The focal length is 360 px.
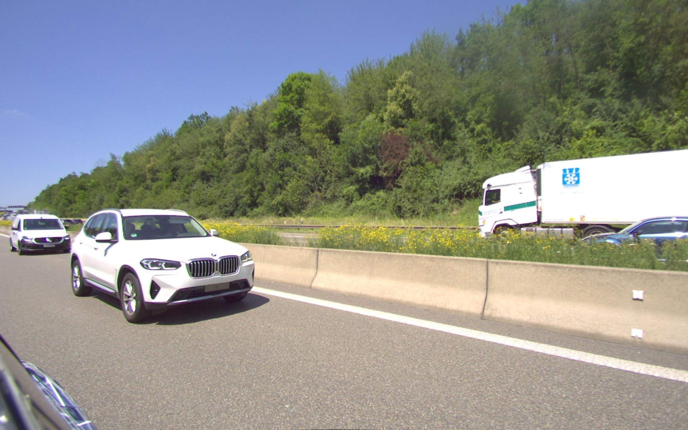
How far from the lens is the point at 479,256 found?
5.72m

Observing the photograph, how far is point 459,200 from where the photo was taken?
1391 inches

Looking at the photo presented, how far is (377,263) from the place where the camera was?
6.49 meters

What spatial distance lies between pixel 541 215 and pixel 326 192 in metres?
32.5

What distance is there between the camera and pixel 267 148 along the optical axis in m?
68.3

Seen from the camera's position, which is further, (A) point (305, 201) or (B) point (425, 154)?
(A) point (305, 201)

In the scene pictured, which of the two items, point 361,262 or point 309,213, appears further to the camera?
point 309,213

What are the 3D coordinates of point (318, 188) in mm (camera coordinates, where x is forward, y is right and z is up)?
(46640, -2696, 3230)

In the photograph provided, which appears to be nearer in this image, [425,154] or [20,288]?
[20,288]

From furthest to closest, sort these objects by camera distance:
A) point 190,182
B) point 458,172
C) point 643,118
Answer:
point 190,182, point 458,172, point 643,118

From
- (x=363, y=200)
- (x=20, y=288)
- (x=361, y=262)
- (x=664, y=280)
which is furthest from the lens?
(x=363, y=200)

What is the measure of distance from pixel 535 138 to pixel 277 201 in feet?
105

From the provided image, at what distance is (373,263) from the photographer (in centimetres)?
651

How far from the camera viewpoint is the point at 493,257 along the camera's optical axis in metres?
5.67

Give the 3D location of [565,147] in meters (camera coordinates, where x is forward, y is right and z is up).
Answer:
(31.50, 19.98, 5.65)

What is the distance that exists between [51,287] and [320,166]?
138 feet

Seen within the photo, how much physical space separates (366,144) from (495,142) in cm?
1462

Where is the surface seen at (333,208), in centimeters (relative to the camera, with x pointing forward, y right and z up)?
(4518, -72, 72)

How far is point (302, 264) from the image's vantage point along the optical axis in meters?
7.78

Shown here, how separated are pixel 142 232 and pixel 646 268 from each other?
8.89 m

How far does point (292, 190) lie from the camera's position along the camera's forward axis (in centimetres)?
4664

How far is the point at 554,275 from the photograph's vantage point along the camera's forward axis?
4.63 m

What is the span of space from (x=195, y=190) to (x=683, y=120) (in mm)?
69508
